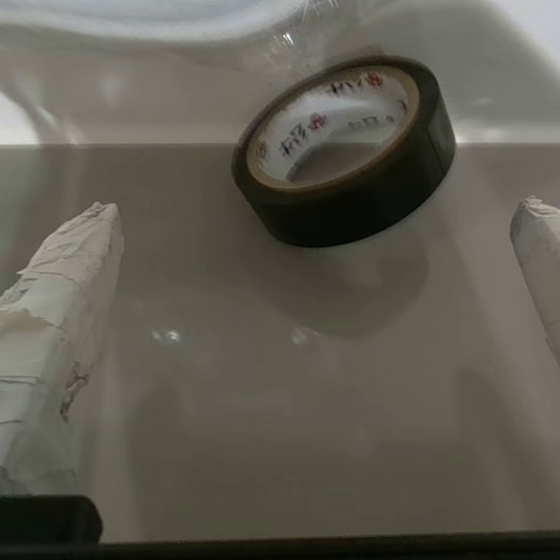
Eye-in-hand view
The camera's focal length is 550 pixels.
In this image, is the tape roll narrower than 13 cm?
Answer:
yes
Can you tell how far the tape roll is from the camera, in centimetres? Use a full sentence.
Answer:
From the viewpoint of this photo, the tape roll is 21.3 cm away.
